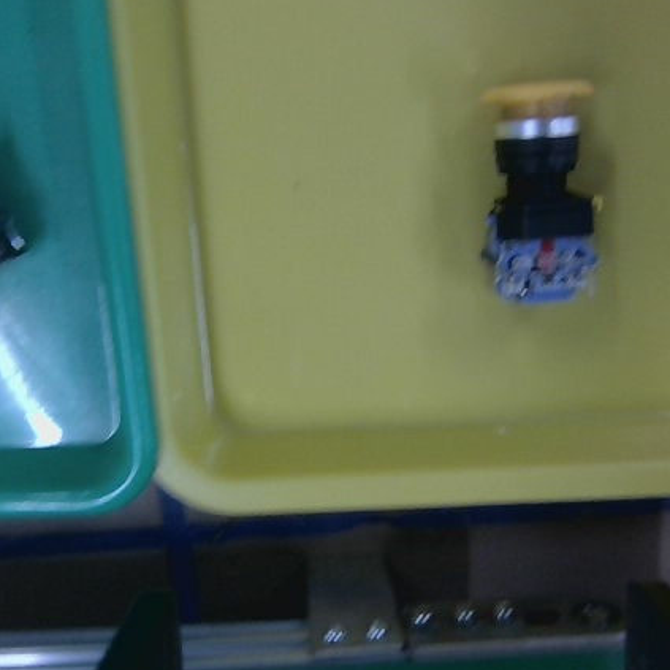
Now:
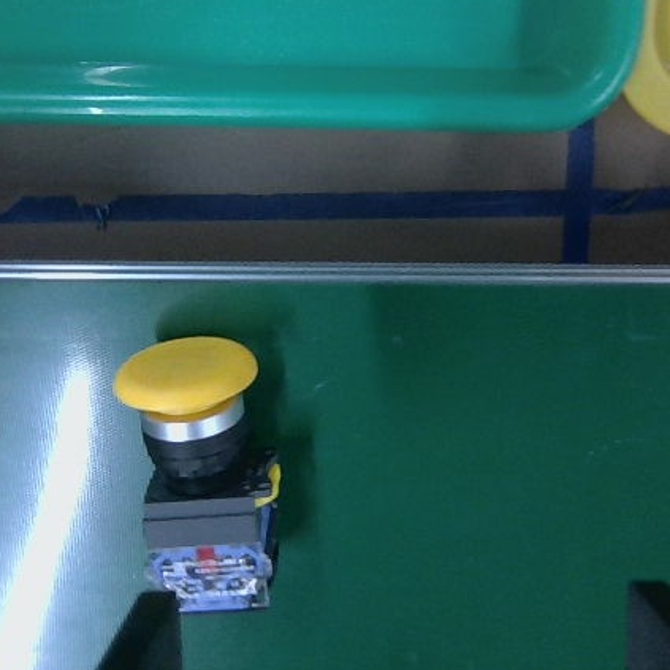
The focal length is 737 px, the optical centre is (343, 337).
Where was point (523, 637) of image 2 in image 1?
out of view
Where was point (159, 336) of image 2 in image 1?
out of view
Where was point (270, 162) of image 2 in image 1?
out of view
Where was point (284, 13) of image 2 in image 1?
out of view
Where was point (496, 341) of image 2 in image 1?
out of view
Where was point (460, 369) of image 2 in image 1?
out of view
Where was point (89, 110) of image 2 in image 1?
out of view
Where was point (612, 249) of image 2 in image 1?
[214, 572]
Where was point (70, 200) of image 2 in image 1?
out of view
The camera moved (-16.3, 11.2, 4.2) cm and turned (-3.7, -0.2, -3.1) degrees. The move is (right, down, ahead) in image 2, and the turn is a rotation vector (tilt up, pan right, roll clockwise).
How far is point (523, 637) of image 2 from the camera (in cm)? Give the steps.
In image 1: out of view, so can't triangulate
Depth by eye ≈ 24.8 cm
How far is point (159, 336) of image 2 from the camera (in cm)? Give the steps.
In image 1: out of view, so can't triangulate
Depth by eye ≈ 22.1 cm
